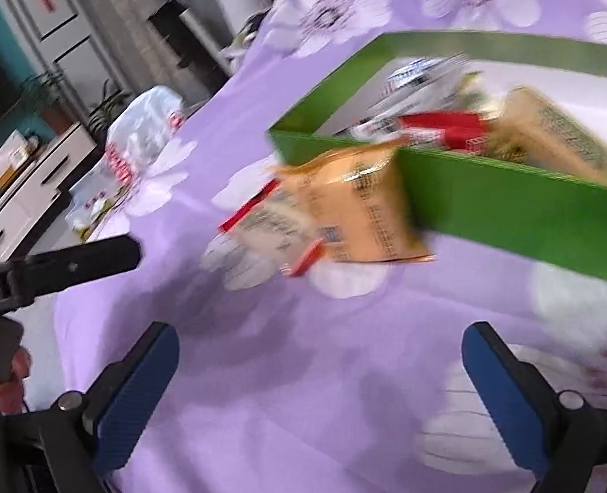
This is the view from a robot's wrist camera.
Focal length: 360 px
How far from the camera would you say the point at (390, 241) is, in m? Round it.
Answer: The point at (390, 241) sits about 0.21 m away.
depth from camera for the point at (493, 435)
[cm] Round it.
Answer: Maybe 13 cm.
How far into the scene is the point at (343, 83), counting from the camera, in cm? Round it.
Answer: I'd estimate 31 cm.
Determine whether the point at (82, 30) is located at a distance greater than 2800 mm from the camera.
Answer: no
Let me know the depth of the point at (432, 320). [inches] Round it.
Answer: Close to 8 in.
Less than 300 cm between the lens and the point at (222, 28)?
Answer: yes
